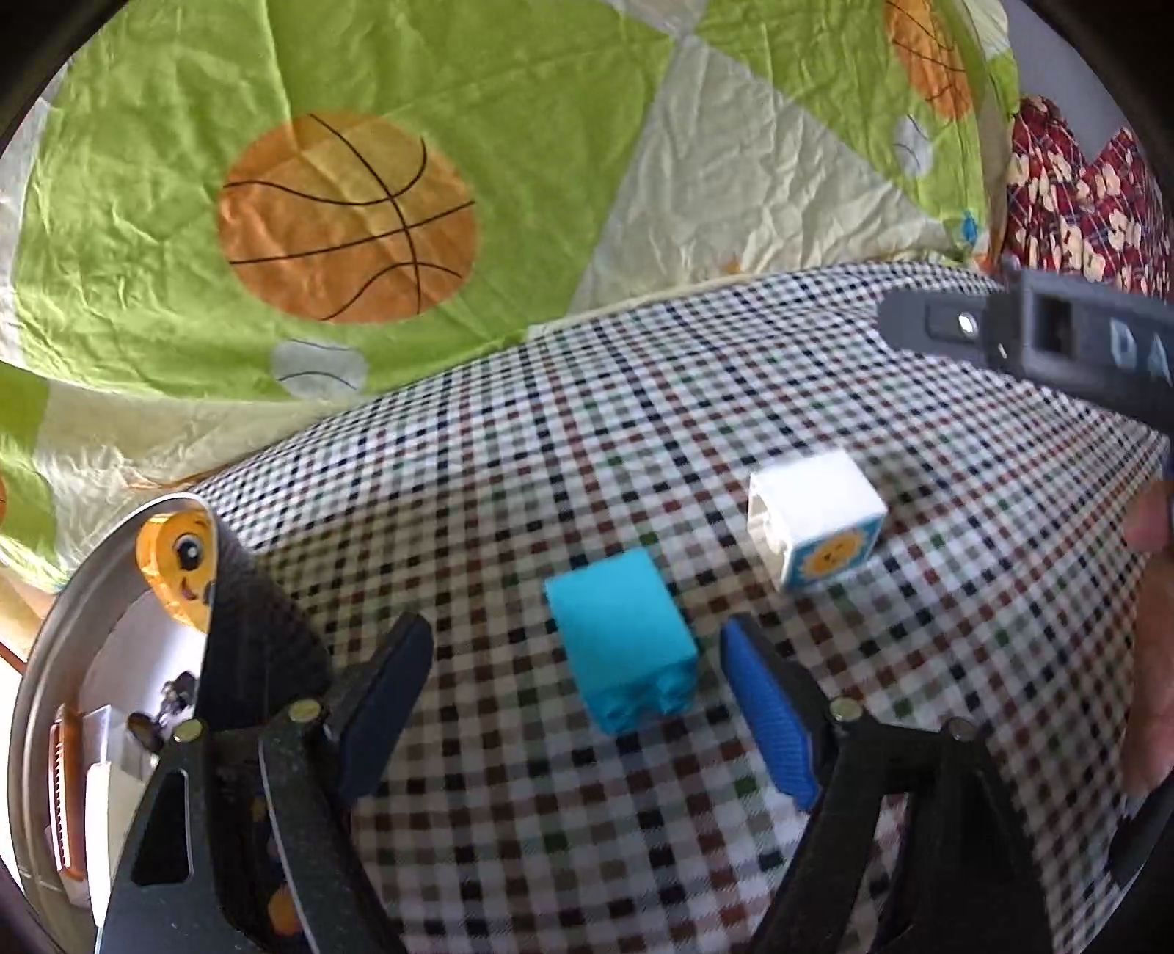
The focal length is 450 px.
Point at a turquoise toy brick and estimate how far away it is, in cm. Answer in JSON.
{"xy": [625, 637], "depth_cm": 11.1}
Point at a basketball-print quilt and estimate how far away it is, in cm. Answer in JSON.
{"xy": [263, 216], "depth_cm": 17.4}
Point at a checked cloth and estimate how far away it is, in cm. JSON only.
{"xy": [511, 826], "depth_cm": 10.5}
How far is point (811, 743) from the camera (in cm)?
6.3
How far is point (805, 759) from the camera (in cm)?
6.2
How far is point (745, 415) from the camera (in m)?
0.210
